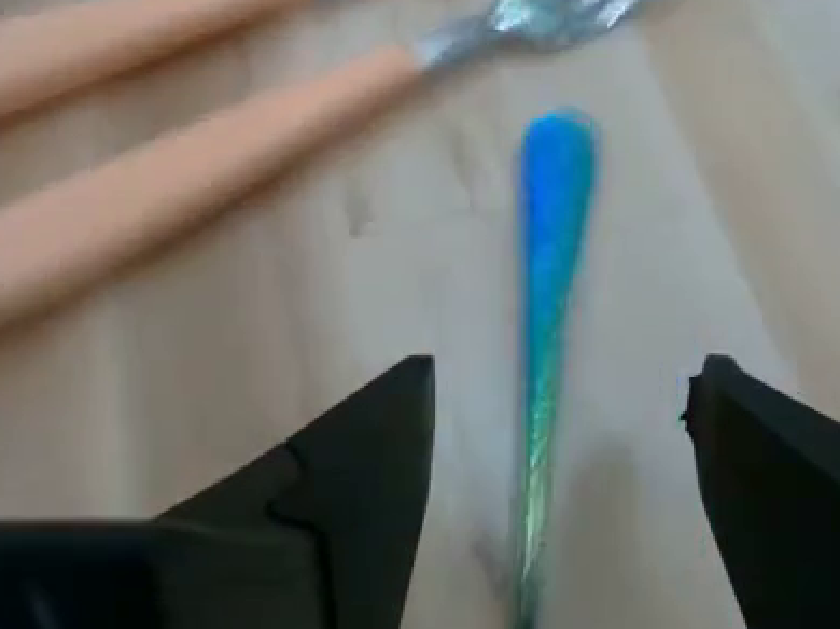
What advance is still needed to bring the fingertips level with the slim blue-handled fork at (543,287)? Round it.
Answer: 0.05m
